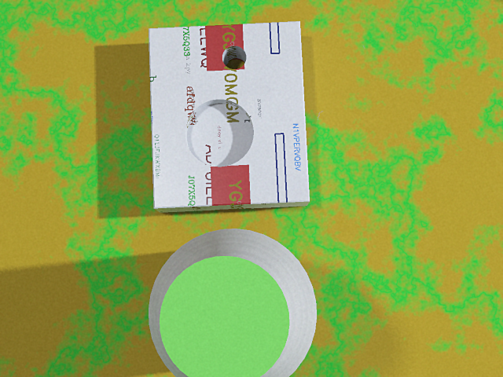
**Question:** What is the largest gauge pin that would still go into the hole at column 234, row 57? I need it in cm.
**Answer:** 1.0

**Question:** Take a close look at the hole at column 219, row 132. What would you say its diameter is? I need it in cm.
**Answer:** 2.8

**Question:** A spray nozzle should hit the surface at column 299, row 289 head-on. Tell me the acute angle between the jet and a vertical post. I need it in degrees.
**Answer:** 69

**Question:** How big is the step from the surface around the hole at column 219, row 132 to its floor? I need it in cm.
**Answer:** 0.7

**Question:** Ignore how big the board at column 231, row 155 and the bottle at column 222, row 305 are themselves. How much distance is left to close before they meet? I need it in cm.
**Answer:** 1.5

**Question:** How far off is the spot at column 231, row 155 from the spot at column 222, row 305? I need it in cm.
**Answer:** 14.4

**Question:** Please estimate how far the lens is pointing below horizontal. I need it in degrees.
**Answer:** 83

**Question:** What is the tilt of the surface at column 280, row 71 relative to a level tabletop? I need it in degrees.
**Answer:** 0

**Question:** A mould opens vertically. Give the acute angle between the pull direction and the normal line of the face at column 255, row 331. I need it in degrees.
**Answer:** 0

